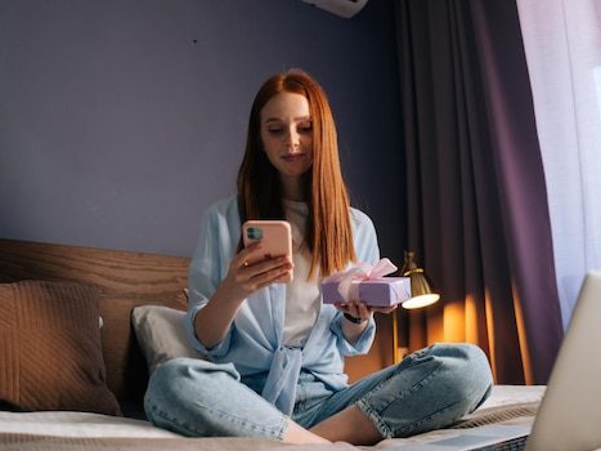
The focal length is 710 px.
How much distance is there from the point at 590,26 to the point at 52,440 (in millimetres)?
2434

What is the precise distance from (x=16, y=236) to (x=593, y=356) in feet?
5.92

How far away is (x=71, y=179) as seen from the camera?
7.55 ft

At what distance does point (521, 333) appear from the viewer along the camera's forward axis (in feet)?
8.76

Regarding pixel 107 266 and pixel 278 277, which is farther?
pixel 107 266

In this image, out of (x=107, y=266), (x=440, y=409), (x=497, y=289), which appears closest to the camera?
(x=440, y=409)

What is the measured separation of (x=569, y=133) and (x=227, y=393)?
2002mm

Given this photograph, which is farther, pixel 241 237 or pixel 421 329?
pixel 421 329

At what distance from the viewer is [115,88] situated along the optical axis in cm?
246

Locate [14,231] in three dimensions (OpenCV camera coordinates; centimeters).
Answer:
(-88, 2, 216)

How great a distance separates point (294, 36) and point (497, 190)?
1.08 m

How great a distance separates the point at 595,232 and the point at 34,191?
6.36 feet

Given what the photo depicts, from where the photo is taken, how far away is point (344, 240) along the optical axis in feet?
5.80

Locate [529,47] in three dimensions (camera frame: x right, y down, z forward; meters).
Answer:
(0.90, -0.70, 2.85)

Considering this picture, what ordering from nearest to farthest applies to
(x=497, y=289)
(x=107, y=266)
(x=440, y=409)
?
(x=440, y=409) < (x=107, y=266) < (x=497, y=289)

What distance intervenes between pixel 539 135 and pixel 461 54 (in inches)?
21.3

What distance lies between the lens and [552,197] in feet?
8.96

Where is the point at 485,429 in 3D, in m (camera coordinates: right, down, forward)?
(0.33, 0.36, 1.26)

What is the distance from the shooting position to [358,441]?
132 cm

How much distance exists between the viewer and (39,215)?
2217 mm

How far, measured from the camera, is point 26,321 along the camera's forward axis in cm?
169

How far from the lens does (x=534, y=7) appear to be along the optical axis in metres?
2.85
